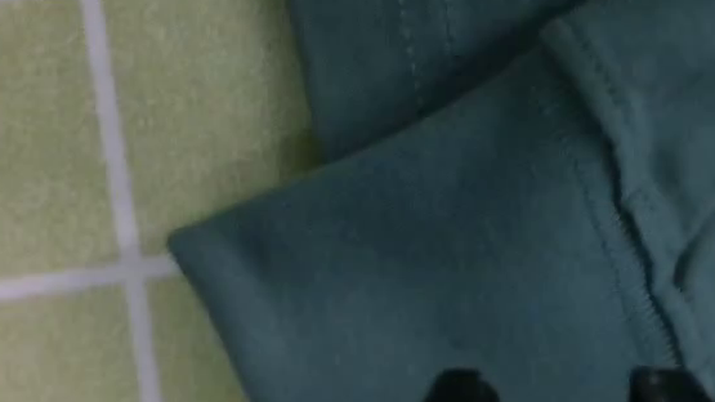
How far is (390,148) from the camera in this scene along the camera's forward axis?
0.162 m

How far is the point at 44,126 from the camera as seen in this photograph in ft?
0.542

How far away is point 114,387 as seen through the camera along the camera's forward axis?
168mm

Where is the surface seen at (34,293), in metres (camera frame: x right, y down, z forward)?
(-0.043, 0.012, 0.167)

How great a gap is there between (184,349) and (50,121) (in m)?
0.036

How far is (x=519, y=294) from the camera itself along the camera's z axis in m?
0.163

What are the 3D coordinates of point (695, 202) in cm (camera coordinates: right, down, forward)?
(4.9, 0.0, 16.5)

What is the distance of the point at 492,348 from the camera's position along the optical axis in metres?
0.165

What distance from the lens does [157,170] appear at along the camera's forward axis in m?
0.165

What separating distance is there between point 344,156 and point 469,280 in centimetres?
2.5

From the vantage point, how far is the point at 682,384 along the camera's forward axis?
0.109m

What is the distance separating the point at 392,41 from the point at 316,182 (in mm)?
22

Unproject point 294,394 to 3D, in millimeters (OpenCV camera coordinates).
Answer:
(-8, 27, 166)

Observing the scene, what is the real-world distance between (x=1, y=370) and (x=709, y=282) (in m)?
0.099

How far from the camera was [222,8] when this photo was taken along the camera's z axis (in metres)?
0.163

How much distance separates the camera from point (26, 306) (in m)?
0.167

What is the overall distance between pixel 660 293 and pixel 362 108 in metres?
0.050
